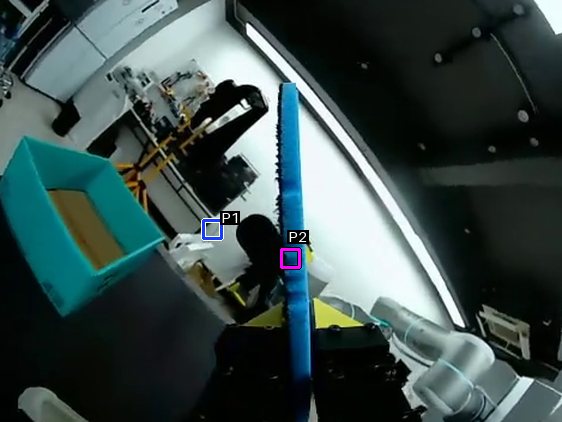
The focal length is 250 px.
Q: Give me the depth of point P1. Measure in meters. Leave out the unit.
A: 3.09
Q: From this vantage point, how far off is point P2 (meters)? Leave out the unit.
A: 0.08
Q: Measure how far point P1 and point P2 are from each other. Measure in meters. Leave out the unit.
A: 3.14
